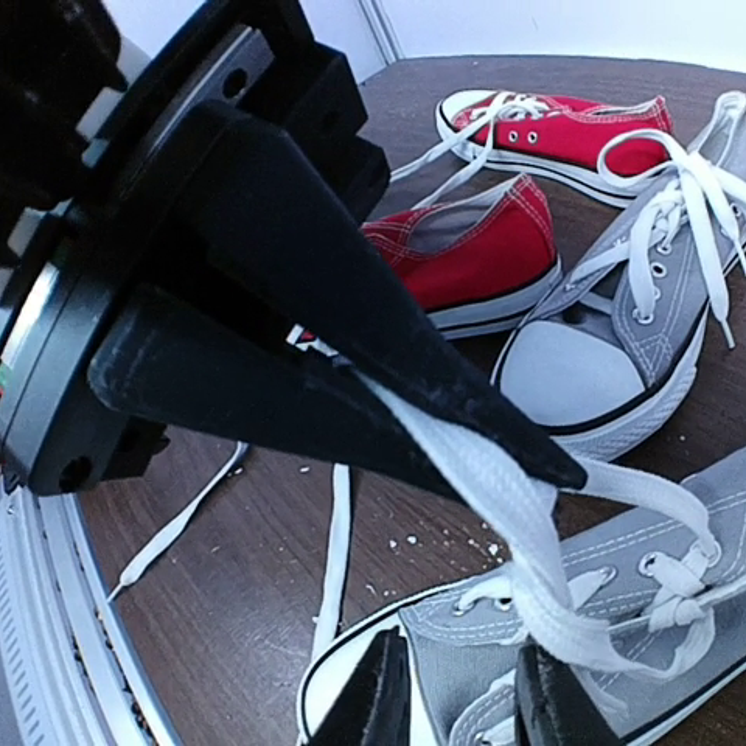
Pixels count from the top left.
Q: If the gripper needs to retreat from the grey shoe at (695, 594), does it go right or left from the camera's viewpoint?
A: left
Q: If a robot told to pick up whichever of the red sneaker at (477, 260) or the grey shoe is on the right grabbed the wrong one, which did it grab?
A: the red sneaker
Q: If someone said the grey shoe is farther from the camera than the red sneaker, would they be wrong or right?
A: wrong
